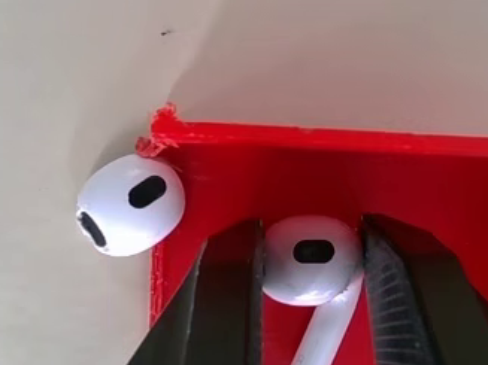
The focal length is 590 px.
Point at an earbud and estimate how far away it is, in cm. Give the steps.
Position in the image: (132, 201)
Endpoints: (88, 236), (174, 171)
Apparent span = sqrt((174 - 88)**2 + (236 - 171)**2) = 108 px
True span ~ 1.8 cm
Depth = focal length * true span / apparent span = 590 * 1.8 / 108 = 9.8 cm
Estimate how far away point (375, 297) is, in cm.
9.2
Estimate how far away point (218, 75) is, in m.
0.107
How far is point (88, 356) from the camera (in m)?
0.113
